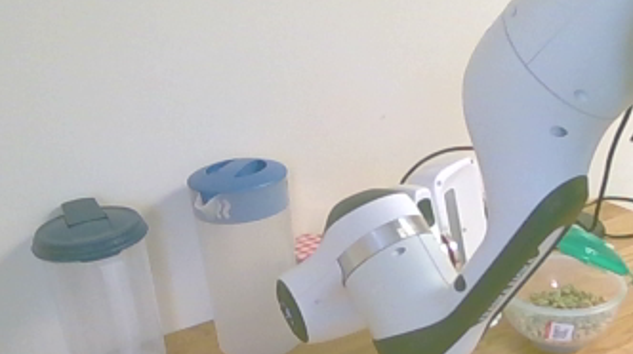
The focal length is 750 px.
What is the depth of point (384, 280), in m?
0.655
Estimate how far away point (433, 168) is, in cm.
82.4
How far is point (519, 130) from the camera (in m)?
0.509
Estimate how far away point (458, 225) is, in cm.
82.9
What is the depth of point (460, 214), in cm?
82.9
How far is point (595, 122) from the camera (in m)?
0.502
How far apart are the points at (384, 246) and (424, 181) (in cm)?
16.7
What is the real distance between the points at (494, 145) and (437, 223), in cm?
27.6
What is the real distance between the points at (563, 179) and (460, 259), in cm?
31.6
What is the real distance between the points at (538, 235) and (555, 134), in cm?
7.8
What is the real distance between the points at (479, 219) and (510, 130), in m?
0.340
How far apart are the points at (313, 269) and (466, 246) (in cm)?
21.1
